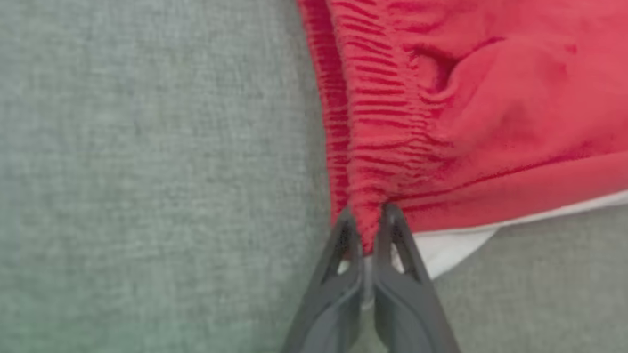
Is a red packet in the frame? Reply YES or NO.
NO
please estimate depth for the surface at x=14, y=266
3.1 inches
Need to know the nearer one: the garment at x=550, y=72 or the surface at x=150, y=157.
the surface at x=150, y=157
